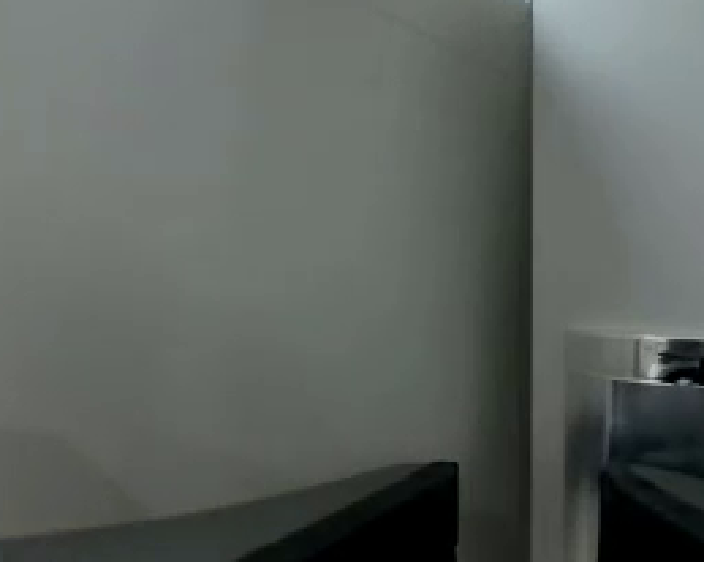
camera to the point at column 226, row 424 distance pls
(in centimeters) Depth: 10.2 centimeters.
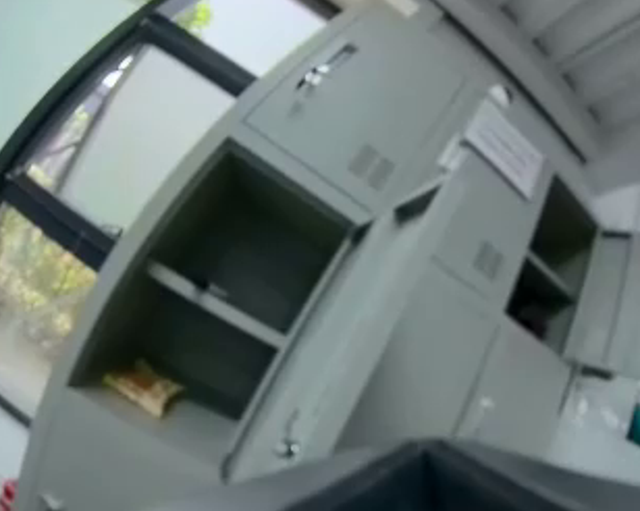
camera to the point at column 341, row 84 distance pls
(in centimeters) Depth: 54.3 centimeters.
